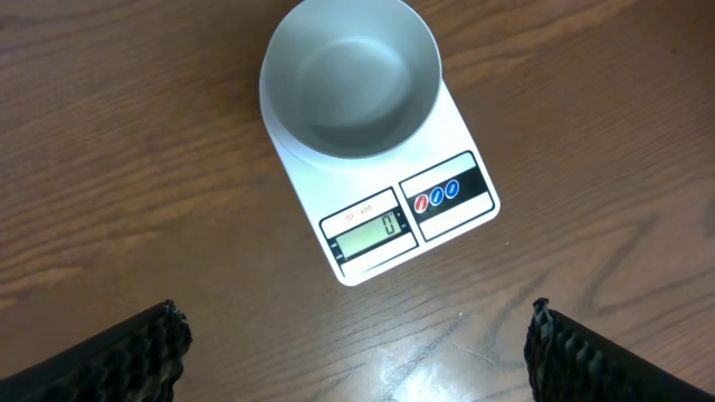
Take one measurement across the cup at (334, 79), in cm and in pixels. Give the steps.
Real size ~ 12.2 cm
Edge pixels: (261, 79), (440, 79)
Size in pixels = 440 - 261 = 179 px
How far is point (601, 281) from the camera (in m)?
0.320
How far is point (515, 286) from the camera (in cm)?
31.8
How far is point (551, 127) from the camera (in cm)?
32.9
